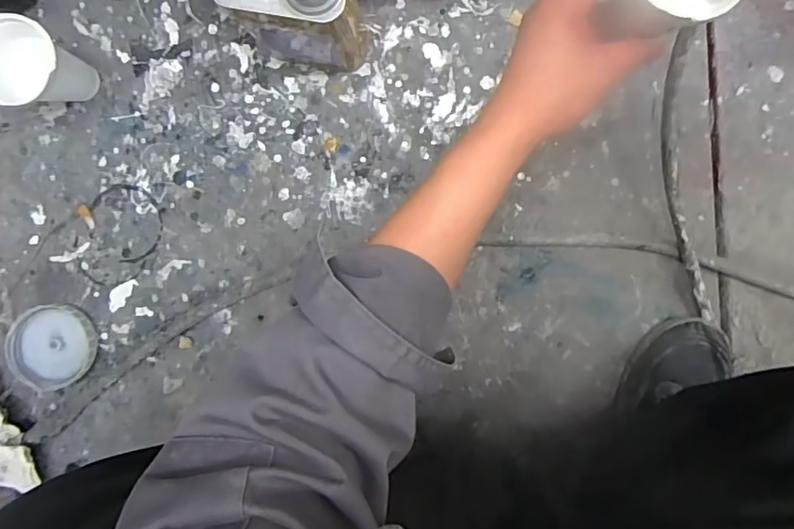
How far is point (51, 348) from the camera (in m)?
0.63
